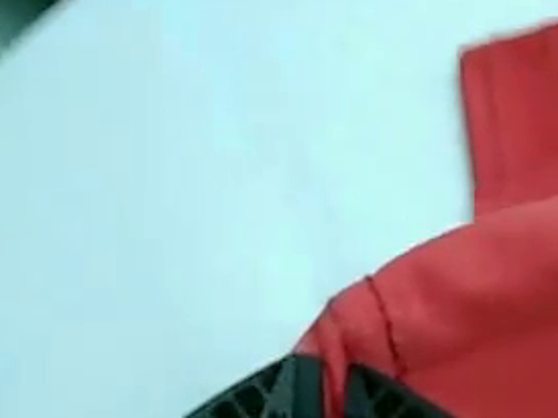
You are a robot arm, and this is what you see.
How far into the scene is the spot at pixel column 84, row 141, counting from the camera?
approximately 48.7 cm

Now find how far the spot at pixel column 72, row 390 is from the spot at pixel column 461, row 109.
approximately 21.7 cm

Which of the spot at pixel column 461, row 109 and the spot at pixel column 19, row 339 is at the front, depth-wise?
the spot at pixel column 461, row 109

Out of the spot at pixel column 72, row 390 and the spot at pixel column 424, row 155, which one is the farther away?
the spot at pixel column 72, row 390

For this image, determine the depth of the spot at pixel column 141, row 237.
approximately 44.0 cm

